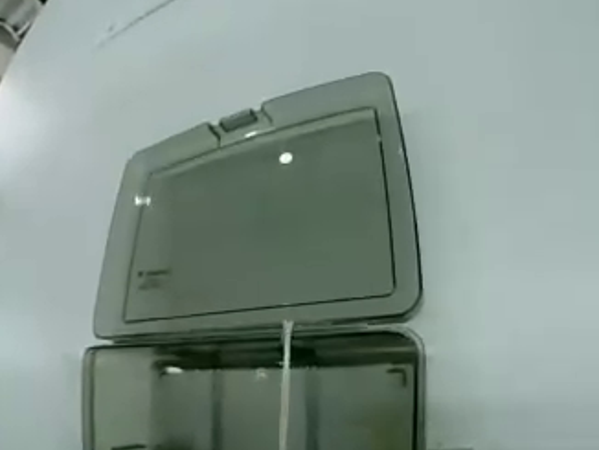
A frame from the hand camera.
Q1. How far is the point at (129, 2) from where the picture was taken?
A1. 43.2 cm

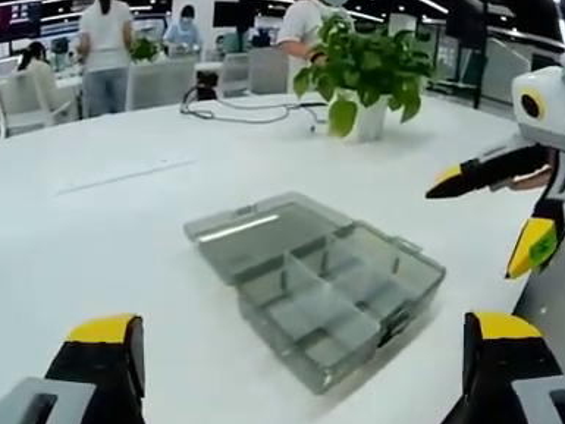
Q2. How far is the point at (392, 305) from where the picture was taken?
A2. 28.4 cm

